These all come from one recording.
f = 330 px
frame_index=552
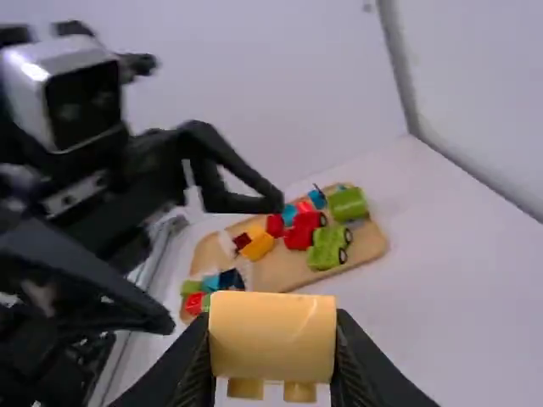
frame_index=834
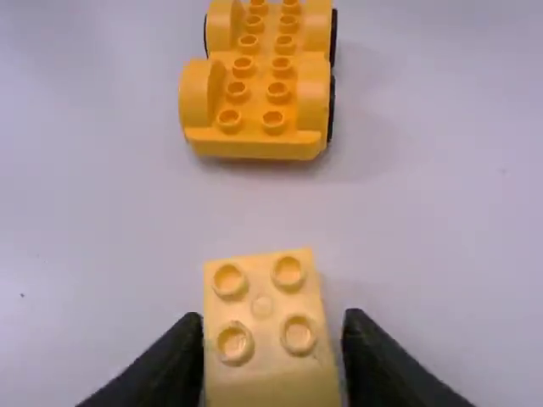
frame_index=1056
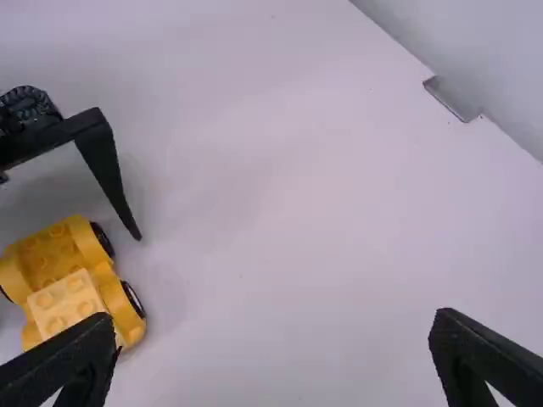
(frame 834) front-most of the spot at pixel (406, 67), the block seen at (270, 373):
The block seen at (270, 373).
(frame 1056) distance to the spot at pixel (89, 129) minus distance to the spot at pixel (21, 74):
-4.7 inches.
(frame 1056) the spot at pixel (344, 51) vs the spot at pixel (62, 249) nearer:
The spot at pixel (62, 249).
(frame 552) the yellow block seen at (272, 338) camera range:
3.1 inches.
